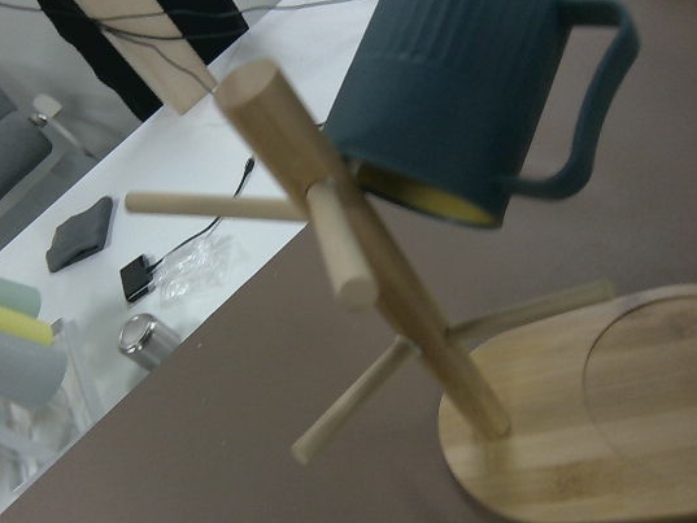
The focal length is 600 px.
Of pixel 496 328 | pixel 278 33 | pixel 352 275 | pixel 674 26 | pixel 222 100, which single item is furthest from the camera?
pixel 278 33

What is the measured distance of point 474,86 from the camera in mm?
213

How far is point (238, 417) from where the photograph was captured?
486mm

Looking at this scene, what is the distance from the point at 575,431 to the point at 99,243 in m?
0.79

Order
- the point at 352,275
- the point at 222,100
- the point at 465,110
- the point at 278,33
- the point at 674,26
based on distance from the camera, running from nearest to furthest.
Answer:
the point at 352,275 < the point at 222,100 < the point at 465,110 < the point at 674,26 < the point at 278,33

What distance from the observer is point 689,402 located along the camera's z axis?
34.3 cm

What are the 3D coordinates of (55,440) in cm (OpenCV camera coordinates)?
(-35.2, 21.5, 71.0)

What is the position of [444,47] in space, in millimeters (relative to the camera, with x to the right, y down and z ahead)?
(34, -76, 215)

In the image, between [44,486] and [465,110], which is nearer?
[465,110]

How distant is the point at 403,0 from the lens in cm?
22.8

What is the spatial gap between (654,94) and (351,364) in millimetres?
327

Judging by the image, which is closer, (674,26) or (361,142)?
(361,142)

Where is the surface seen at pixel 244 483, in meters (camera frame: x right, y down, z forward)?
(-0.077, 0.165, 0.446)

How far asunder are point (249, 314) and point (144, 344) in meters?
0.21

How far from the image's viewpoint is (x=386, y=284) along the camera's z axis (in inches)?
10.13

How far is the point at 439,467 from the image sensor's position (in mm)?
389

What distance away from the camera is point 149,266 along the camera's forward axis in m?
0.85

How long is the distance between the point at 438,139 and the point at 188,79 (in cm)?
95.4

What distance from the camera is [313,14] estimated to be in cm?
110.2

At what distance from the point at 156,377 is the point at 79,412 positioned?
9.49 inches

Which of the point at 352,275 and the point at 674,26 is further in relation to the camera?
the point at 674,26

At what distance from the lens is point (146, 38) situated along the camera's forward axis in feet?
3.27

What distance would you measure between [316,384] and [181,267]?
0.41m
